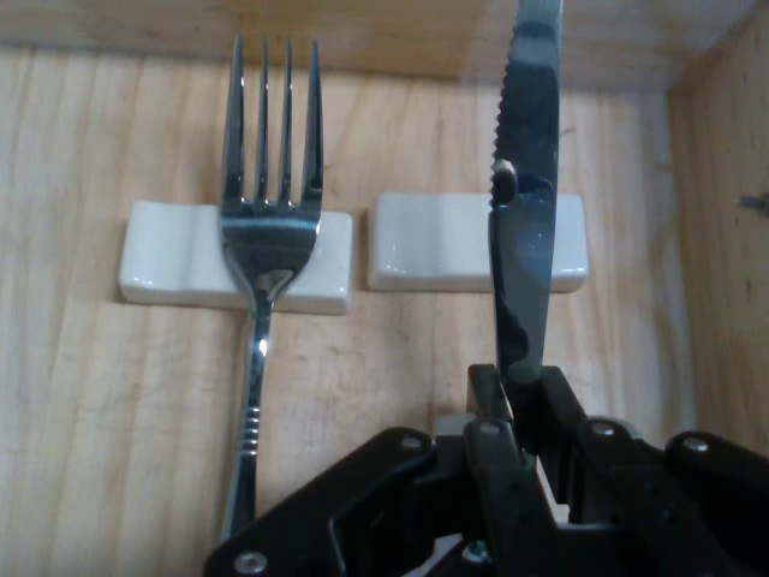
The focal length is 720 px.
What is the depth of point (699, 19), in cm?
24.8
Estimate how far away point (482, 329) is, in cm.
25.5
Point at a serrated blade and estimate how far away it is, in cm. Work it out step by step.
Location: (522, 219)
Opposite edges: (493, 189), (555, 192)
Size in the image = √((555 - 493)² + (192 - 189)²) = 62 px
True size ≈ 1.5 cm
Distance from the camera = focal length · true size / size in the image = 720 · 1.5 / 62 = 17.4 cm
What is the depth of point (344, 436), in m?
0.239
